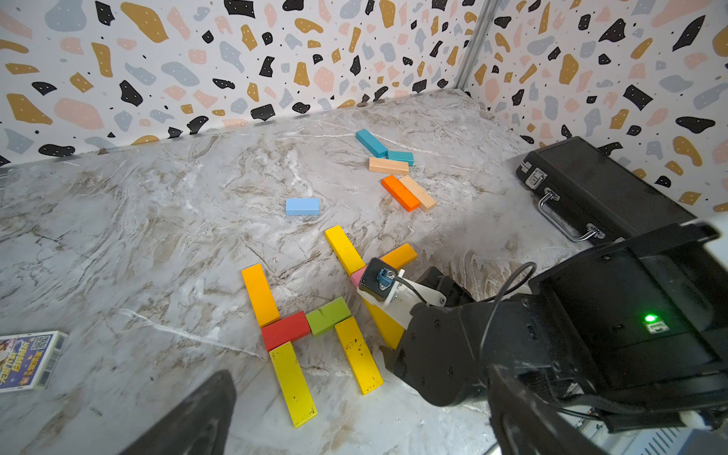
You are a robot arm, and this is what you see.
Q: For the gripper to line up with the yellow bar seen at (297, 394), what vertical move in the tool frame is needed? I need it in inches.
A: 8.2 in down.
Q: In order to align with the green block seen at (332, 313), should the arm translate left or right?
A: Left.
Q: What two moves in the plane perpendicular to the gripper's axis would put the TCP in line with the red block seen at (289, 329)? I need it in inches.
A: 3.7 in left; 6.8 in down.
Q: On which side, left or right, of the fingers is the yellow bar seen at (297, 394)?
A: Left.
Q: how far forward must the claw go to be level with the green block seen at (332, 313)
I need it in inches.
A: 8.5 in.
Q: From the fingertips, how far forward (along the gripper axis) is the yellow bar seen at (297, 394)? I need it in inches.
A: 5.2 in.
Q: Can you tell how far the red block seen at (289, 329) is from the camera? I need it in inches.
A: 13.6 in.
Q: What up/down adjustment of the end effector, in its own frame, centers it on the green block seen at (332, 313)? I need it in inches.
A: 6.6 in down.
